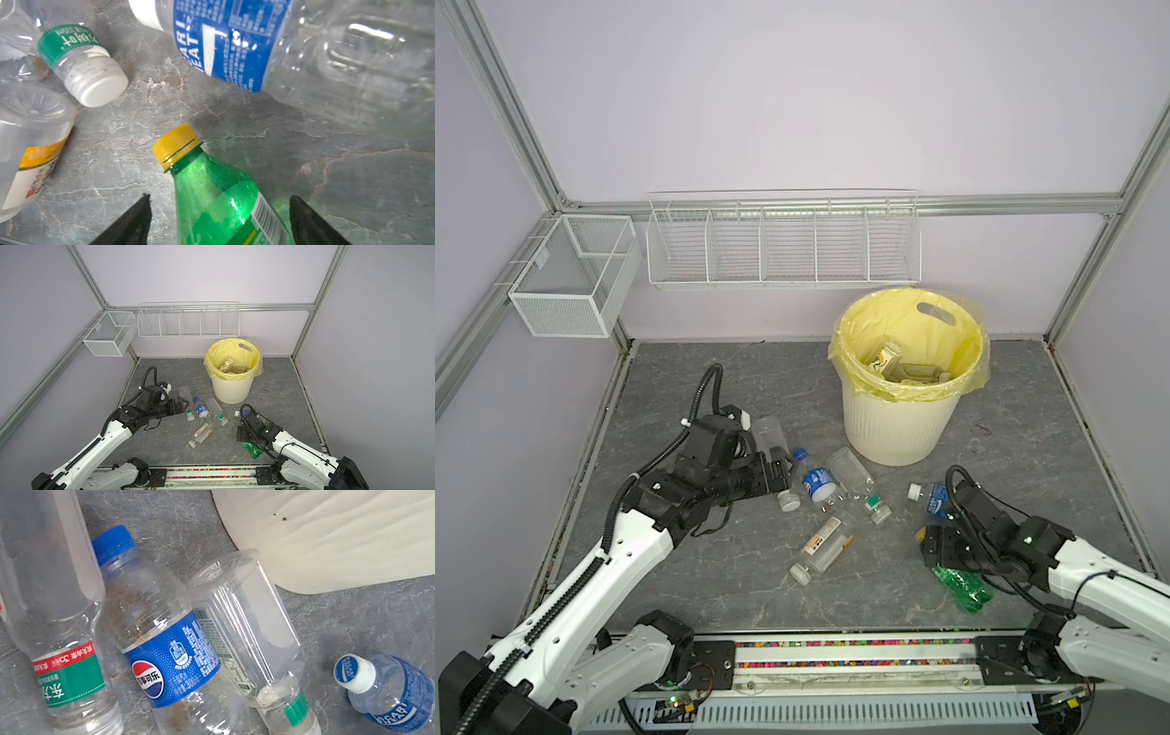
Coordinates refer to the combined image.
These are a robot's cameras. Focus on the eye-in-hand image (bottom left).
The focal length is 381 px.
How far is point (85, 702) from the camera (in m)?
0.226
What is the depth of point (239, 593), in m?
0.266
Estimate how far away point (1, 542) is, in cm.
19.5
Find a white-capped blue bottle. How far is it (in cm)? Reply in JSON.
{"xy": [397, 700], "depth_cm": 34.6}
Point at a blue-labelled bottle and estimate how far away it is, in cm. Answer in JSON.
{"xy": [169, 659], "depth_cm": 24.1}
